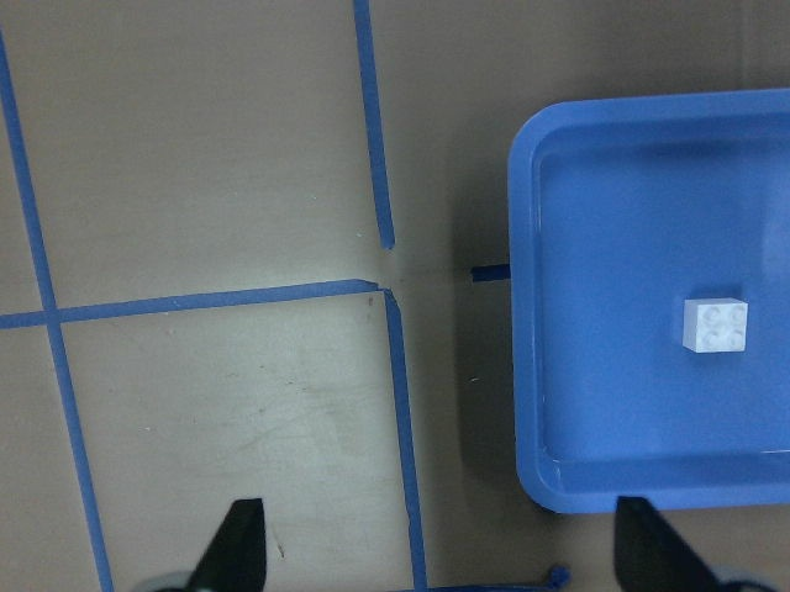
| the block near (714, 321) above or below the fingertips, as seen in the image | Above. |
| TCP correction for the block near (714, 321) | Right by 7.5 inches / up by 0.7 inches. |
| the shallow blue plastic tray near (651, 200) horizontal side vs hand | Right. |
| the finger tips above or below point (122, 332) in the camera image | Below. |
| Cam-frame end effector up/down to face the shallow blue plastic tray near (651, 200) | Up. |
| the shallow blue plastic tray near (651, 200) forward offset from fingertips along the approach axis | 9.1 inches. |
